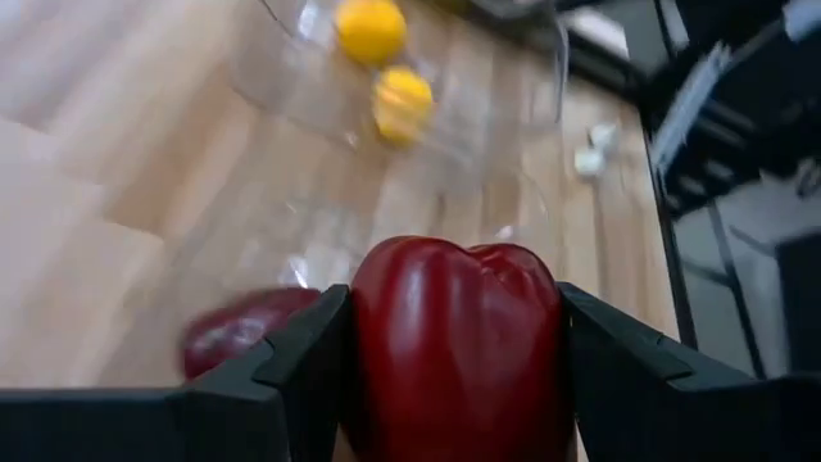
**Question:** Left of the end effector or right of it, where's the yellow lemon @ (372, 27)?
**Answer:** left

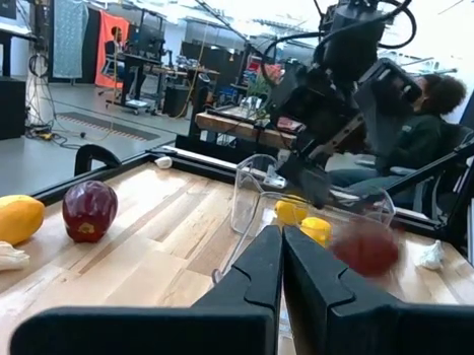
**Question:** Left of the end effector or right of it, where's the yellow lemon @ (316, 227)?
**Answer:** right

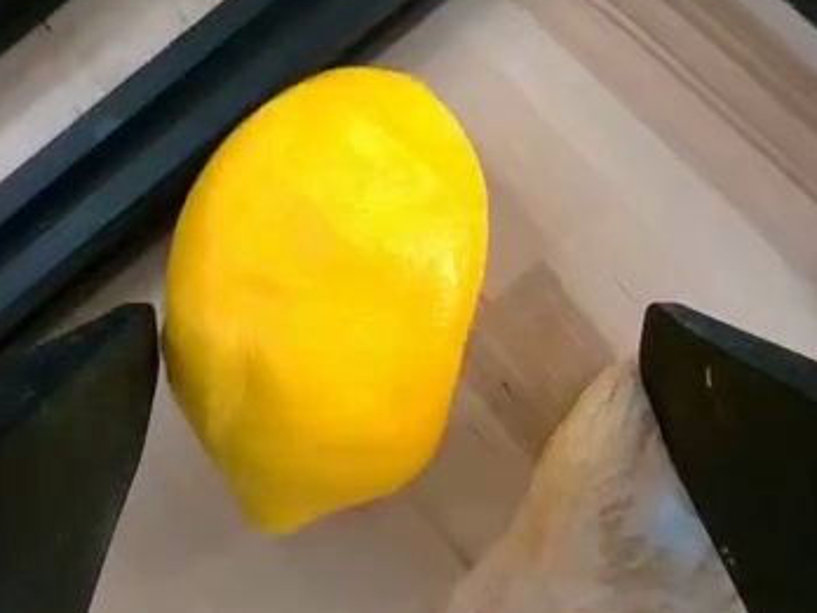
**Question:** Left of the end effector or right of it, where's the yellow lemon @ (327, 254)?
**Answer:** left

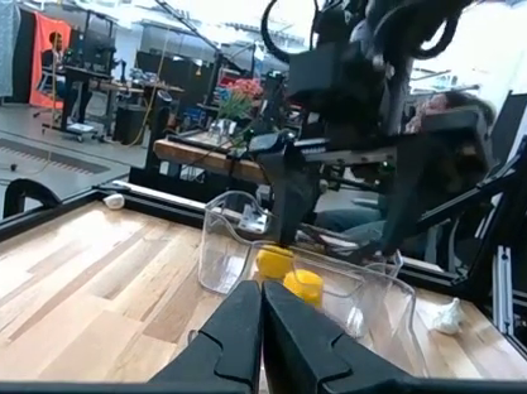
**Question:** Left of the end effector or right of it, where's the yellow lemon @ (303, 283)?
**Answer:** right

